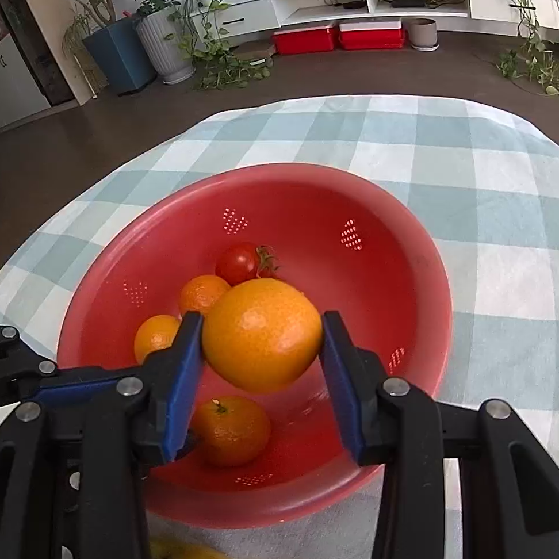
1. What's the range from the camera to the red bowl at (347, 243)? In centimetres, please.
Around 19.6 centimetres.
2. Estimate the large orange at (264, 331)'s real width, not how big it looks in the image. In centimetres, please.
Somewhere near 3.5 centimetres.
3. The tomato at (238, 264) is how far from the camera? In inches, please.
Depth: 8.2 inches.
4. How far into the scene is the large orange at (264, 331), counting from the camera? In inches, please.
3.9 inches from the camera.
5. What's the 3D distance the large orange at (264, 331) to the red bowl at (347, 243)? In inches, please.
That's roughly 4.3 inches.
